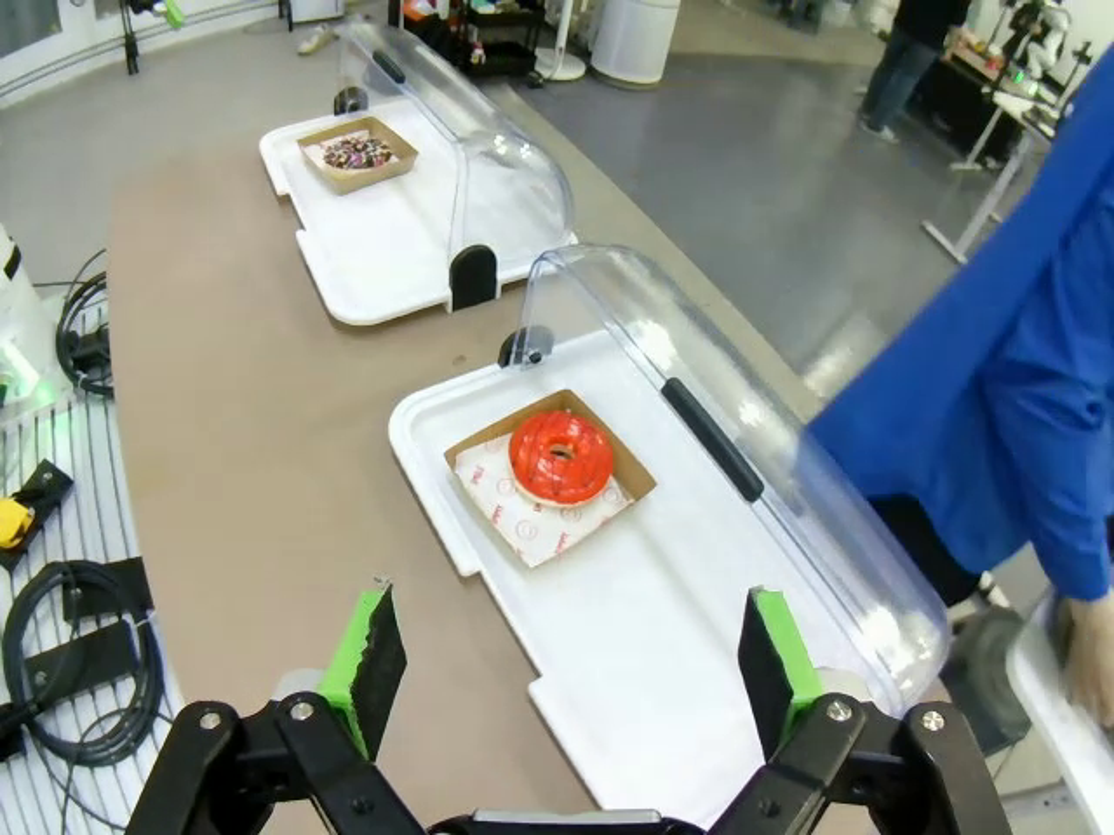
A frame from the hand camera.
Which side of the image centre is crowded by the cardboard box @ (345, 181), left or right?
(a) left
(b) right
(a)
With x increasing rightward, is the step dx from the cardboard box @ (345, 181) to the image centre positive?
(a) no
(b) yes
(b)
